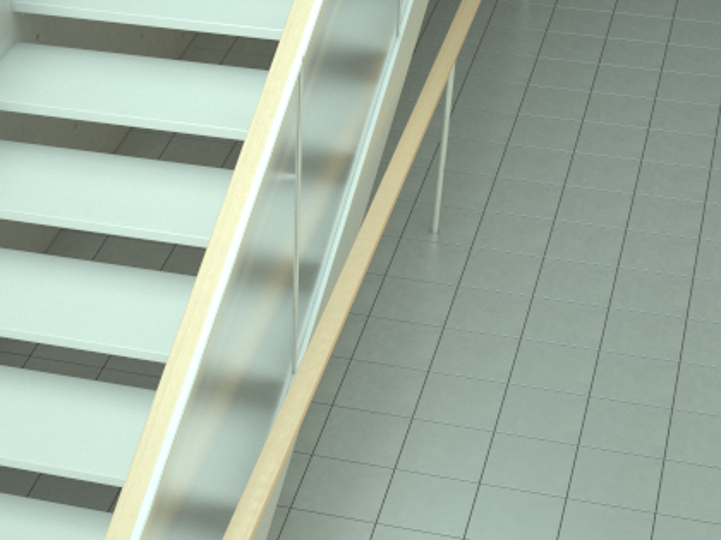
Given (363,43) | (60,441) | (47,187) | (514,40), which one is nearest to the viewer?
(60,441)

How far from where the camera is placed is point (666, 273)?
22.4 feet

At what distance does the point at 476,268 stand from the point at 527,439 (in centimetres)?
121

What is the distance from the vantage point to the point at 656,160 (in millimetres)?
7667

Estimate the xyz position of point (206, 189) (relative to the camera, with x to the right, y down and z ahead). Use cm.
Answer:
(-57, -28, 568)

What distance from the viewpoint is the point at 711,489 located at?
557 cm

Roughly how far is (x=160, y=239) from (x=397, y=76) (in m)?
1.16

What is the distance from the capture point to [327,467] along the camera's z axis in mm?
5597

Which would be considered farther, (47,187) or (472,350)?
(472,350)

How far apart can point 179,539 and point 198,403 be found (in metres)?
0.36

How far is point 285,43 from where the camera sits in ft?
16.0

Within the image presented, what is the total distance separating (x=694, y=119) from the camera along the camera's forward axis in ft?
26.3

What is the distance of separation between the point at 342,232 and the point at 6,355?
1.66 meters

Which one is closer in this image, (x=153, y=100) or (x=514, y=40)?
(x=153, y=100)

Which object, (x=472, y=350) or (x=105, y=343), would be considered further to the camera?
(x=472, y=350)

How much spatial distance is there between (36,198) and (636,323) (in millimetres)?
2551

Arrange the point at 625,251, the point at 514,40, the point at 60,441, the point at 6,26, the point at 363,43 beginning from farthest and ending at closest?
the point at 514,40 > the point at 625,251 > the point at 6,26 > the point at 363,43 > the point at 60,441

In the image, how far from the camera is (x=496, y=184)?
744 cm

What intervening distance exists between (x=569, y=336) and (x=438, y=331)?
1.77 ft

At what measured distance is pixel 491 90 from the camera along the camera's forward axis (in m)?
8.25

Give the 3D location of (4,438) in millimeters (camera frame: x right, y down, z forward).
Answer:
(-1191, 531, 4899)

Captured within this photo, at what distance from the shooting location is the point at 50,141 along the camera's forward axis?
6772mm

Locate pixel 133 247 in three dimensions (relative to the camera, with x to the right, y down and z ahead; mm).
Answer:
(-1028, -102, 6876)
